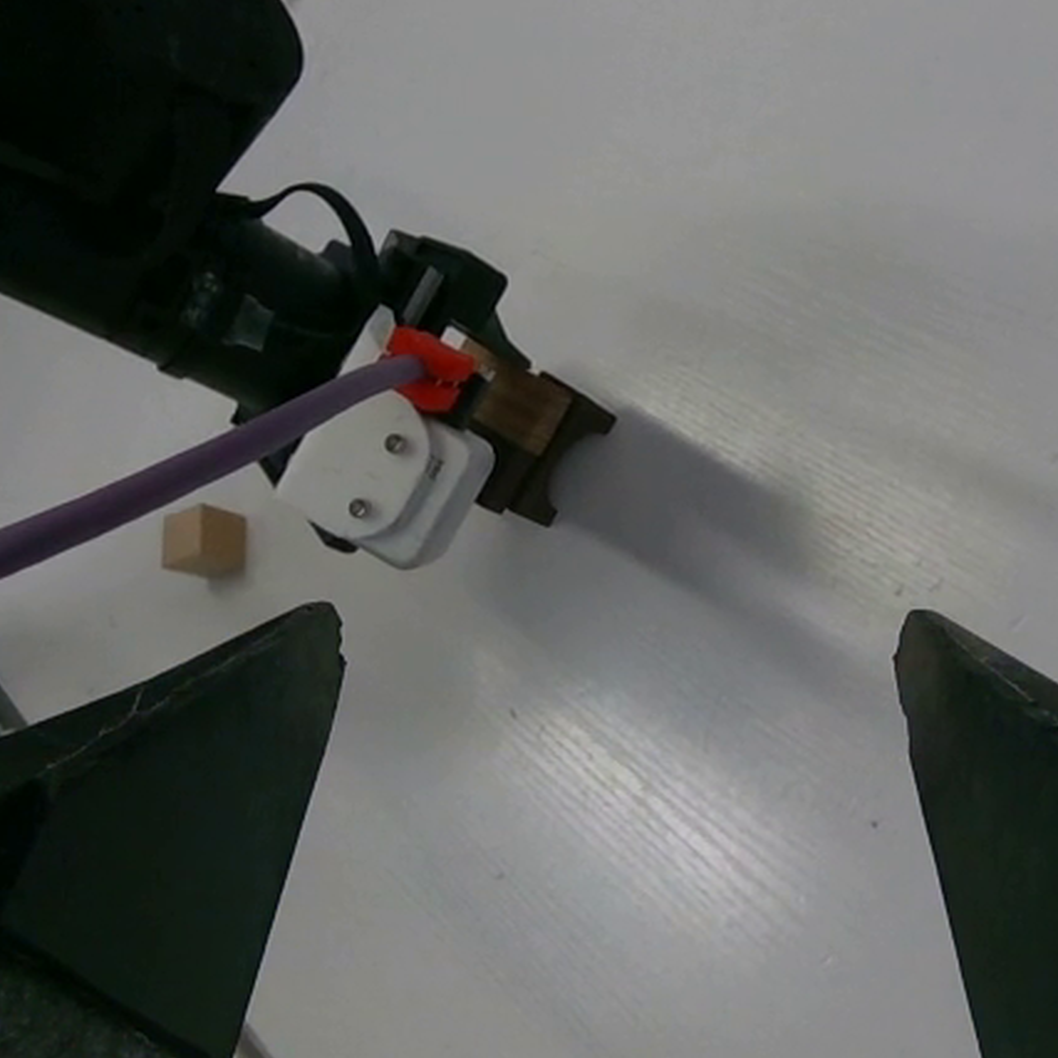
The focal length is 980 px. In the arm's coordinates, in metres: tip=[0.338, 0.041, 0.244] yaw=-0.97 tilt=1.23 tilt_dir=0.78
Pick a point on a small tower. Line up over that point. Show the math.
Small tower: pixel (541, 427)
Going straight down, the gripper lands at: (932, 738)
Error right in the image ≈ -0.141 m
Error up in the image ≈ 0.129 m
Image right, in the arm's axes = (cos(yaw), sin(yaw)) = (cos(-0.97), sin(-0.97)) = (0.565, -0.825)
Image up, in the arm's axes = (-sin(yaw), cos(yaw)) = (0.825, 0.565)
Move = error right × image right + error up × image up = -0.141 × (0.565, -0.825) + 0.129 × (0.825, 0.565) = (0.027, 0.189) m
Goal = tip + move = (0.338, 0.041) + (0.027, 0.189) = (0.365, 0.230) m
Length of the move = √(0.027² + 0.189²) = 0.191 m
Already lined up (within 0.02 m)? 0.191 ≥ 0.02, so no
